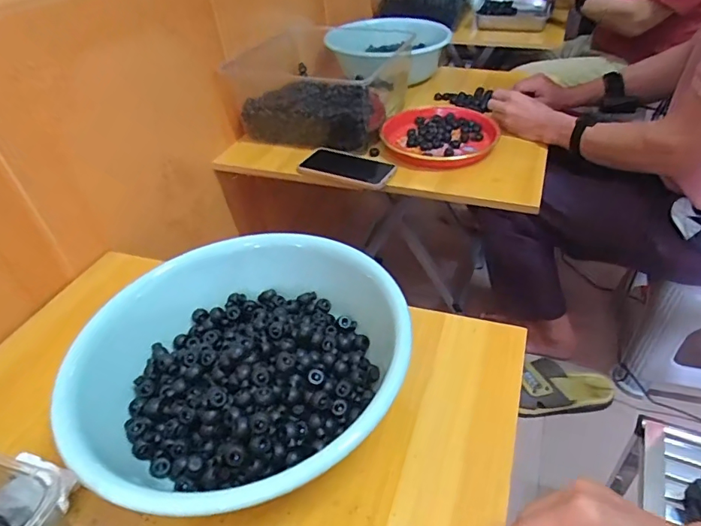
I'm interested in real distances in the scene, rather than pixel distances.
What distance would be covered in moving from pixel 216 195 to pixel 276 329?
500mm

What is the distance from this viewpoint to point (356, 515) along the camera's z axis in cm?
40.8

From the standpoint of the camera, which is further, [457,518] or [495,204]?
[495,204]

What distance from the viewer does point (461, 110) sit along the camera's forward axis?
0.93 meters

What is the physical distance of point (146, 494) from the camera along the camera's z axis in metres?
0.34

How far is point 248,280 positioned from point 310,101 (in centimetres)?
59.1

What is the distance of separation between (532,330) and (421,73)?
0.66m

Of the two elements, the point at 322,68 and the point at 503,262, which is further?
the point at 322,68

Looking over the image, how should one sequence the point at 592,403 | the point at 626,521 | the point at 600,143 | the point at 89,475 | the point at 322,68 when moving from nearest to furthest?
the point at 626,521 < the point at 89,475 < the point at 600,143 < the point at 592,403 < the point at 322,68

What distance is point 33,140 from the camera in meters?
0.64

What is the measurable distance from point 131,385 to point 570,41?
152.0 centimetres

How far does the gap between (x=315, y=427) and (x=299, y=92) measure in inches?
30.83

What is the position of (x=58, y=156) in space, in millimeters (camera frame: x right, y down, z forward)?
(-381, -140, 666)

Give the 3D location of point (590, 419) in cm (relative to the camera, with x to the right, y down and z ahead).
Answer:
(51.0, 33.2, 96.7)

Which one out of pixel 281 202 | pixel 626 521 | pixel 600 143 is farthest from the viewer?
pixel 281 202

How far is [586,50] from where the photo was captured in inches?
53.85

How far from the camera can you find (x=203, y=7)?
0.81m

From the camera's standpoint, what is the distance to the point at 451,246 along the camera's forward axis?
1.34 m

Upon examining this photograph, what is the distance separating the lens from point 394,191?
80.5 centimetres

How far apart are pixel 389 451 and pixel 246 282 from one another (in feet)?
0.82

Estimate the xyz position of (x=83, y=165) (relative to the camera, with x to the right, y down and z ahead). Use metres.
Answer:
(-0.367, -0.135, 0.698)

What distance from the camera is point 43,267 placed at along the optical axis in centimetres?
65.5
